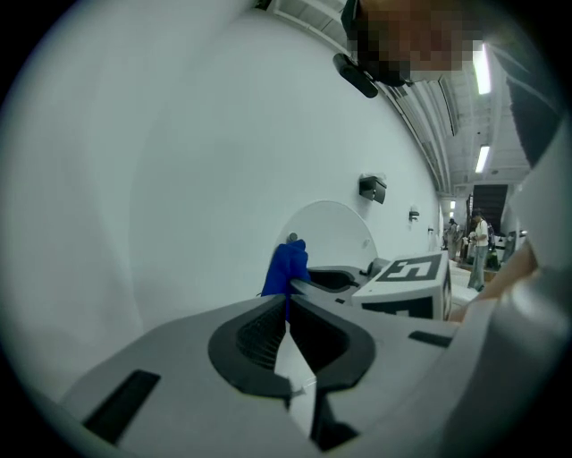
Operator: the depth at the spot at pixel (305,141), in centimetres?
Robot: Its depth is about 56.3 centimetres.
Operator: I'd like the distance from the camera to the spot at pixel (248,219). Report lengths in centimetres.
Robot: Roughly 47.8 centimetres from the viewpoint.
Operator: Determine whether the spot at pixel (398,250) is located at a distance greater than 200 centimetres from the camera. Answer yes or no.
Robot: no
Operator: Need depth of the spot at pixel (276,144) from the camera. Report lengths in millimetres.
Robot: The camera is 504 millimetres from the spot at pixel (276,144).
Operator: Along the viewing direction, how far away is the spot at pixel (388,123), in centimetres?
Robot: Roughly 100.6 centimetres.
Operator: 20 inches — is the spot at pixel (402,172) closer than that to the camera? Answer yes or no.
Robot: no
